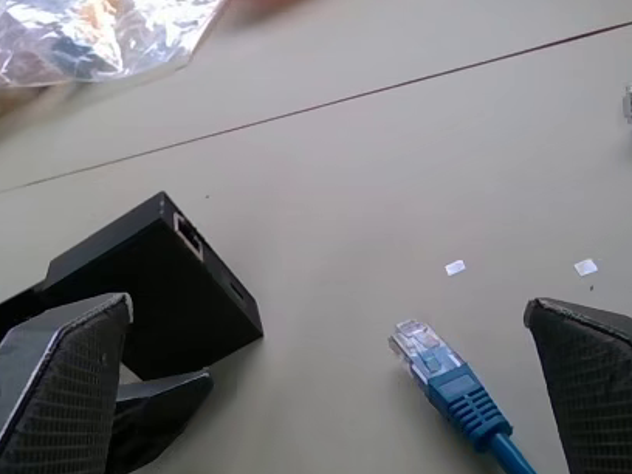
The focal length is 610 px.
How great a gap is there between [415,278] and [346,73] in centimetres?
15.3

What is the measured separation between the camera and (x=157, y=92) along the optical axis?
0.436 metres

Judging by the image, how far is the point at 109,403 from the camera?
84mm

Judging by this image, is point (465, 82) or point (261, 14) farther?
point (261, 14)

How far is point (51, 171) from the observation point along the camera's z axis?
438mm

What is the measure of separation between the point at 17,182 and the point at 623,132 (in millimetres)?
412

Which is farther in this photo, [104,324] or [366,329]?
[366,329]

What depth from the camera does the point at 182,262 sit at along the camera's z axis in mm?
188

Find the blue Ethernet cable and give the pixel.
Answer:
[491,428]

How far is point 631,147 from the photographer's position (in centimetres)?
19.2

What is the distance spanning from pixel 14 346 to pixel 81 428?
13mm

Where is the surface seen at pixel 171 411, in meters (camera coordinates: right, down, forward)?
(-0.046, 0.055, 0.187)

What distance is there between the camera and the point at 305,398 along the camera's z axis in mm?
187

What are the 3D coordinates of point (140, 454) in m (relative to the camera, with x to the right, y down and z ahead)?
(-0.055, 0.068, 0.182)

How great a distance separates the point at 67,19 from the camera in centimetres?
48.4

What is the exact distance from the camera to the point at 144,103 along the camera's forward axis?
43.5 cm

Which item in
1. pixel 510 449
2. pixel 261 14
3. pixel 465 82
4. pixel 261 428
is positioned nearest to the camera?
pixel 510 449

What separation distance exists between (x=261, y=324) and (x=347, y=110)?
12.1 centimetres
